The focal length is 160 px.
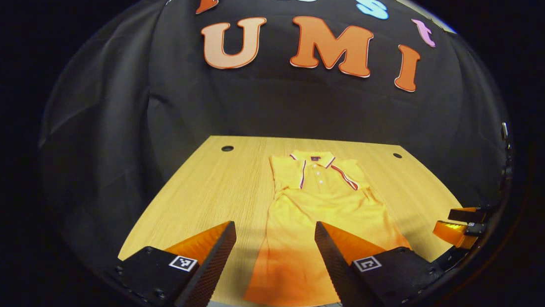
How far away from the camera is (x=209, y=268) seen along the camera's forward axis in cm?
6.8

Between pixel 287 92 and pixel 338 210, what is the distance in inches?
22.54

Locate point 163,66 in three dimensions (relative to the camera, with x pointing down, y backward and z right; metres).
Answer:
(-0.524, -0.563, -0.579)

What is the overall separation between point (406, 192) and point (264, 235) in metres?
0.52

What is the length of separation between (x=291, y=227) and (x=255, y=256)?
11.3cm

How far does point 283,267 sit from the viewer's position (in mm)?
235

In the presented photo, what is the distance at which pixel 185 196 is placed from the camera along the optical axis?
0.42 meters

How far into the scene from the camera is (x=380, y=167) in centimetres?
56.7

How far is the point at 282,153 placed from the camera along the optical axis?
683 mm

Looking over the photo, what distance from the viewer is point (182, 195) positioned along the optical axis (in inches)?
16.45

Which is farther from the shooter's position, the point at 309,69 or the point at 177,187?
the point at 309,69

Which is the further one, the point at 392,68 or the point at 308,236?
the point at 392,68

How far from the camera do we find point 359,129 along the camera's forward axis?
0.72m

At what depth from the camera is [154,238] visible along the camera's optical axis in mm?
256

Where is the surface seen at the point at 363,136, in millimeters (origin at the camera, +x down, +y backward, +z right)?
(-105, -742, 487)

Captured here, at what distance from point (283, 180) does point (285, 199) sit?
0.09m

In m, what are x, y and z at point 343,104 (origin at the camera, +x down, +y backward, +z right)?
(-0.258, -0.655, 0.327)

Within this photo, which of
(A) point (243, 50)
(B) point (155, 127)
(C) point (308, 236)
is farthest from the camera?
(B) point (155, 127)

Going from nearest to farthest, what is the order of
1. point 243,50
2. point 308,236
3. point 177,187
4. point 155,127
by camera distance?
point 308,236, point 177,187, point 243,50, point 155,127

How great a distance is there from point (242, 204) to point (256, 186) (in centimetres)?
9.1

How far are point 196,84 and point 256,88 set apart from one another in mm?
311

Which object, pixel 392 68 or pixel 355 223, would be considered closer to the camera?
pixel 355 223

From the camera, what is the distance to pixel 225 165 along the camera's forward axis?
58.6 centimetres
